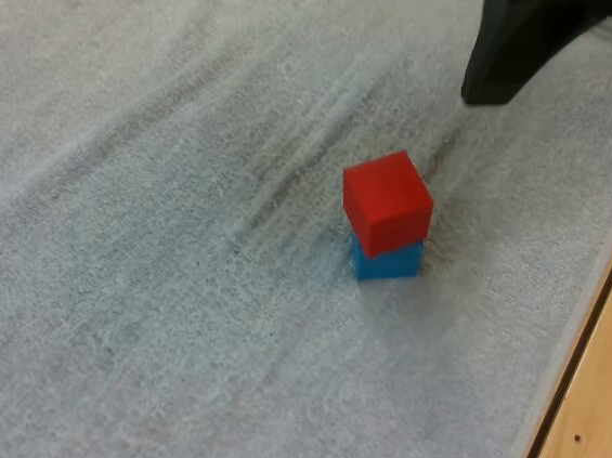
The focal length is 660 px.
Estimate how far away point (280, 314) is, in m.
0.449
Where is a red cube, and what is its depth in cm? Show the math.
Position in the image: (388, 203)
Edge pixels: (373, 160), (402, 247)
Apparent size = √((402 − 373)² + (247 − 160)²) = 92 px
Physical size ≈ 5.6 cm
Distance = focal length × physical size ÷ apparent size = 660 × 5.6 ÷ 92 = 40.2 cm
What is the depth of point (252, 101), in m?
0.571
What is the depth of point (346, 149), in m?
0.539
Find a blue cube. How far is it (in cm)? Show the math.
Position in the image: (388, 262)
Edge pixels: (353, 256), (419, 264)
Apparent size = √((419 − 353)² + (264 − 256)²) = 66 px
Physical size ≈ 4.6 cm
Distance = focal length × physical size ÷ apparent size = 660 × 4.6 ÷ 66 = 46.0 cm
